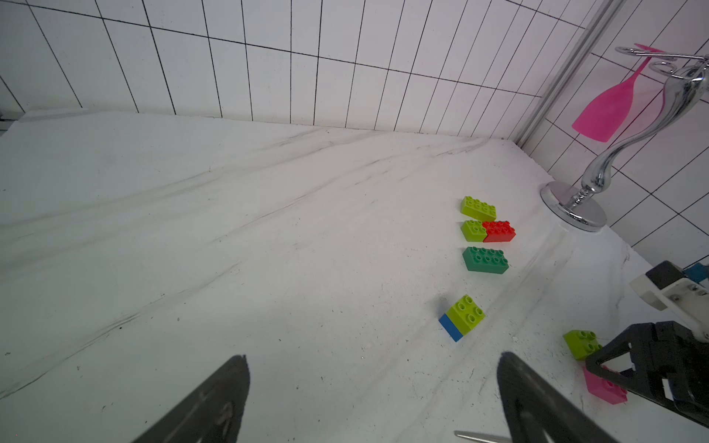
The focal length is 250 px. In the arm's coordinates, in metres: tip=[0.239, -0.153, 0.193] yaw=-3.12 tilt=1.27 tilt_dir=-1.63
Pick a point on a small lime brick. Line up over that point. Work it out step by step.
Small lime brick: at (582, 342)
Spot straight below the gripper: (314, 435)
Error right in the picture ≈ 0.339 m
Error up in the picture ≈ 0.098 m
Picture right, in the arm's axes = (cos(yaw), sin(yaw)) = (cos(-3.12), sin(-3.12)) = (-1.000, -0.022)
Picture up, in the arm's axes = (-sin(yaw), cos(yaw)) = (0.022, -1.000)
Move = error right × picture right + error up × picture up = 0.339 × (-1.000, -0.022) + 0.098 × (0.022, -1.000) = (-0.337, -0.105) m
New position = tip + move = (0.239, -0.153) + (-0.337, -0.105) = (-0.098, -0.258) m
Distance to move = √((-0.337)² + (-0.105)²) = 0.353 m
Lined up already (within 0.02 m)? 0.353 ≥ 0.02, so no
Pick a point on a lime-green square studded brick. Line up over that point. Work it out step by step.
Lime-green square studded brick: at (473, 208)
Spot straight below the gripper: (314, 435)
Error right in the picture ≈ 0.248 m
Error up in the picture ≈ 0.317 m
Picture right, in the arm's axes = (cos(yaw), sin(yaw)) = (cos(-3.12), sin(-3.12)) = (-1.000, -0.022)
Picture up, in the arm's axes = (-sin(yaw), cos(yaw)) = (0.022, -1.000)
Move = error right × picture right + error up × picture up = 0.248 × (-1.000, -0.022) + 0.317 × (0.022, -1.000) = (-0.241, -0.322) m
New position = tip + move = (0.239, -0.153) + (-0.241, -0.322) = (-0.002, -0.475) m
Distance to move = √((-0.241)² + (-0.322)²) = 0.402 m
Lined up already (within 0.02 m)? 0.402 ≥ 0.02, so no
